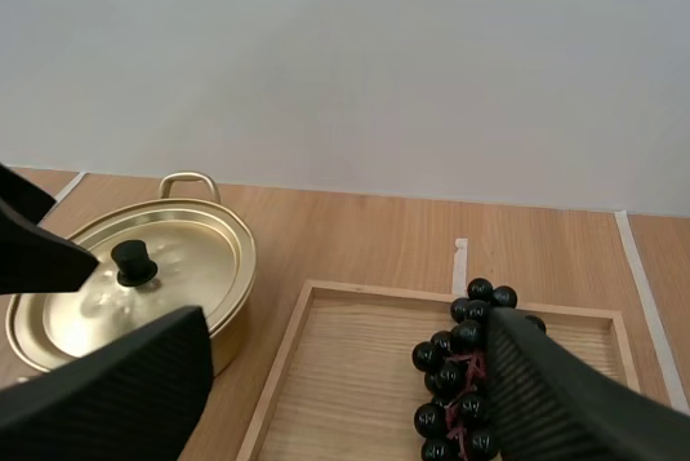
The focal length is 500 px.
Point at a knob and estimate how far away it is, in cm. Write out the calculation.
Position in the image: (130, 255)
Opposite edges: (128, 240), (140, 285)
Size in the image = sqrt((140 - 128)**2 + (285 - 240)**2) = 47 px
Physical size ~ 3.3 cm
Distance = focal length * physical size / size in the image = 500 * 3.3 / 47 = 35.1 cm
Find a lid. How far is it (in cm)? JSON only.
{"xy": [170, 253], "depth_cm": 37.9}
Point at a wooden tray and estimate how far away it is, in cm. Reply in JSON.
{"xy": [330, 434], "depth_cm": 33.8}
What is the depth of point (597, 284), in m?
0.446
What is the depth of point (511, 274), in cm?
45.9
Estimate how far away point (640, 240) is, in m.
0.489
